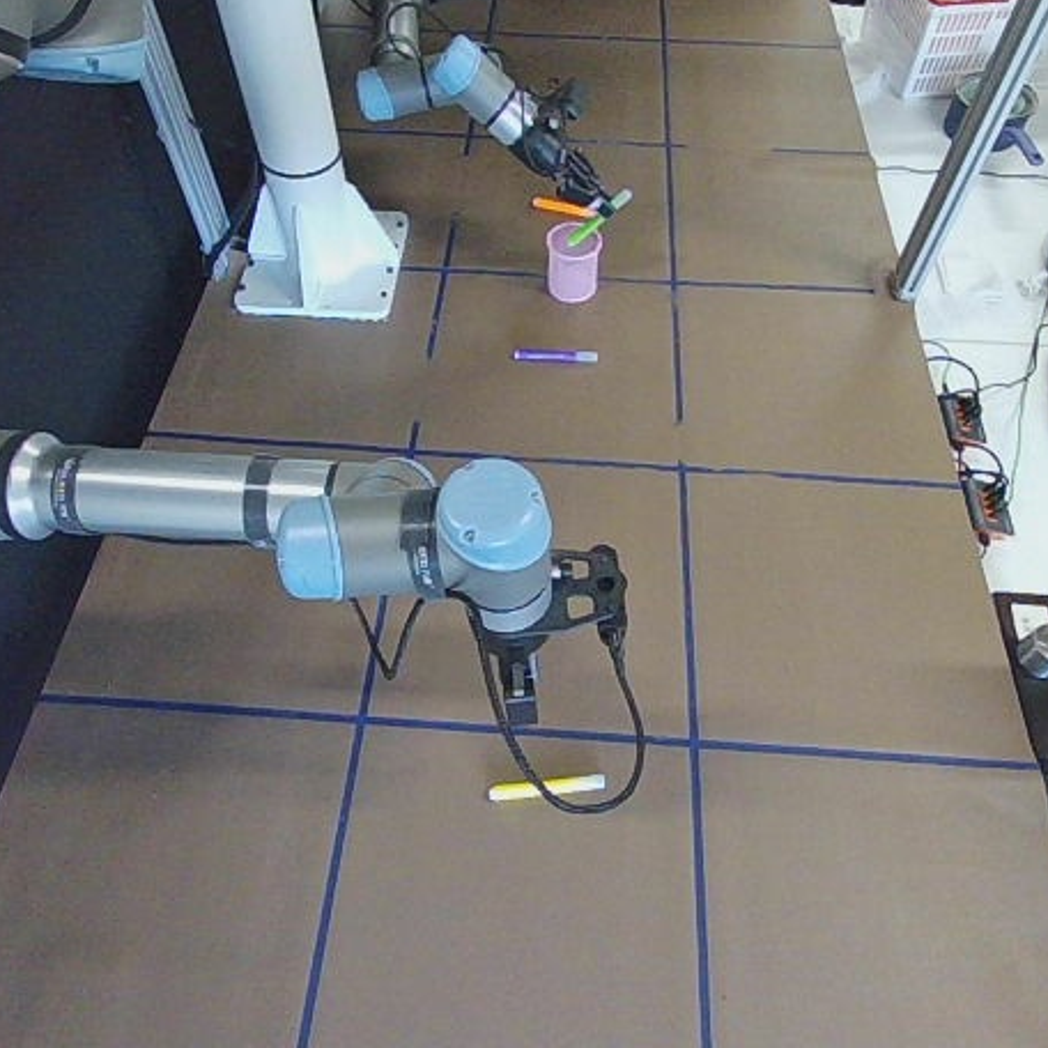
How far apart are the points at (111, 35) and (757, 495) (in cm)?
93.1
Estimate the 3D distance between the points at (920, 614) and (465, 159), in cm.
116.9
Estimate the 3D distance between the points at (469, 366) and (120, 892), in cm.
84.0
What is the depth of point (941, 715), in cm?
102.6
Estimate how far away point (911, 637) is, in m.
1.08
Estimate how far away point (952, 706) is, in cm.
103.2
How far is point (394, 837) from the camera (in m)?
0.95
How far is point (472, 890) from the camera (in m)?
0.92
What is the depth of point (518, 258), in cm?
149.9
